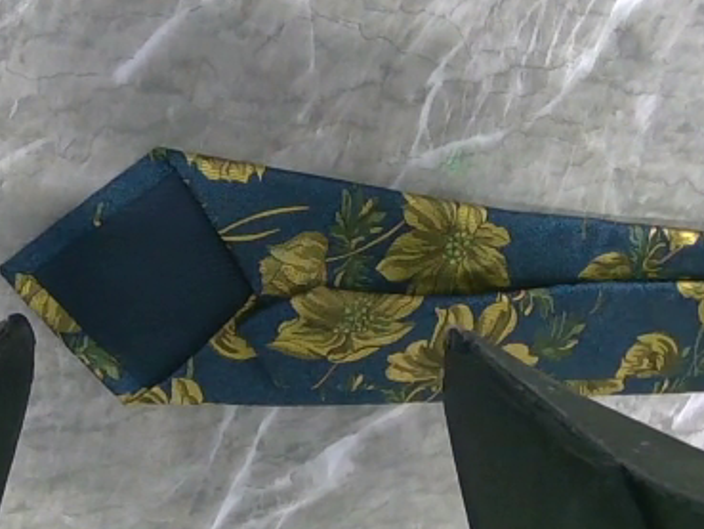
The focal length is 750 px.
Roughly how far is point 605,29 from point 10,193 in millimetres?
171

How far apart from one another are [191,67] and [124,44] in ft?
0.06

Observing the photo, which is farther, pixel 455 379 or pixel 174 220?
pixel 174 220

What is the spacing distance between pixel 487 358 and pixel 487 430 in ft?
0.04

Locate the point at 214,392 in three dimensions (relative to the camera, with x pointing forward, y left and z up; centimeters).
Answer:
(20.6, 3.9, -3.6)

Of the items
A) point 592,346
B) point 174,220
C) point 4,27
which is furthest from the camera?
point 592,346

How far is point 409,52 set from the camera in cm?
20.3

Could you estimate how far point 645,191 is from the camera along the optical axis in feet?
0.80

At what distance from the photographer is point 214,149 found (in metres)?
0.19

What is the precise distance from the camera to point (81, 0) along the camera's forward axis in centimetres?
16.9

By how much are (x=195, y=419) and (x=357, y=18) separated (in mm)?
119

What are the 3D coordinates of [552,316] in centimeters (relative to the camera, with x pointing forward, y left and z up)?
(23.3, -5.9, -1.5)

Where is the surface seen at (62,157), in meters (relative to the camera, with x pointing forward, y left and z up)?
(0.178, 0.072, 0.027)

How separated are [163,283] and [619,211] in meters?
0.14

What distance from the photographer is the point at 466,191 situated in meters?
0.22

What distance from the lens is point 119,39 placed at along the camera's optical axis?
17.5 centimetres

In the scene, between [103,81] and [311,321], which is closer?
[103,81]

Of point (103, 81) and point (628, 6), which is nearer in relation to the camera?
point (103, 81)

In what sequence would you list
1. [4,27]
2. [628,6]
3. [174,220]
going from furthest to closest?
1. [628,6]
2. [174,220]
3. [4,27]

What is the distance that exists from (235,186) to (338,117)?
0.03m

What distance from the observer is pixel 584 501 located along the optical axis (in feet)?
0.29

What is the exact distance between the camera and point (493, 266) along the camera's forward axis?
226mm

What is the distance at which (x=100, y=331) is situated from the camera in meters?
0.19
